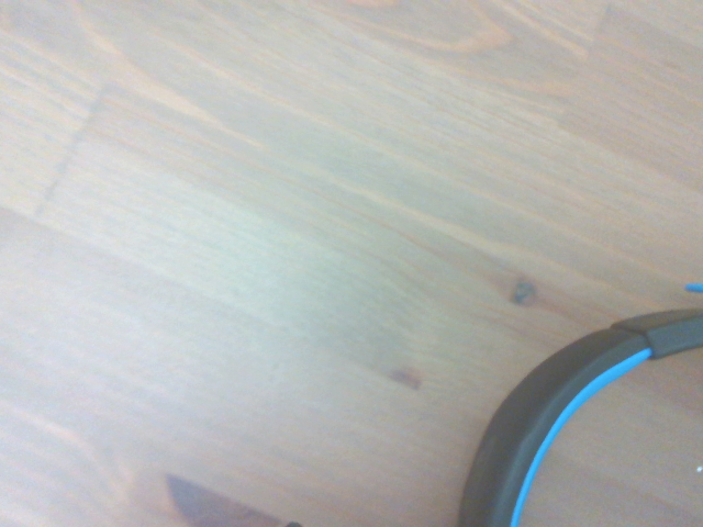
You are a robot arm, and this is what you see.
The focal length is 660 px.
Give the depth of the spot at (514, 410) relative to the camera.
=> approximately 0.178 meters
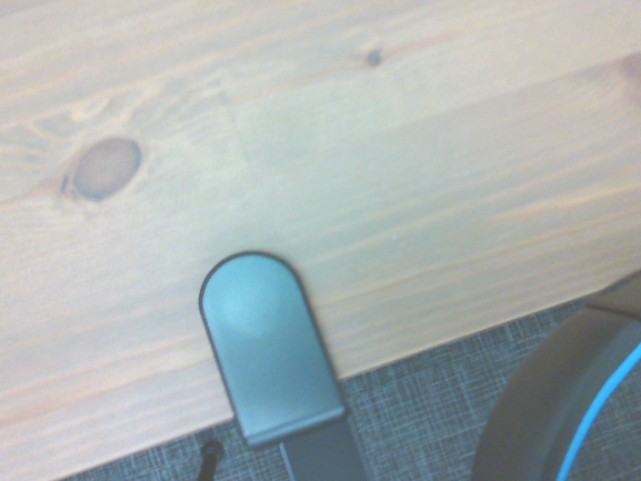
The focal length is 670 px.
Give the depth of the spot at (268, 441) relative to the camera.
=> approximately 0.234 meters
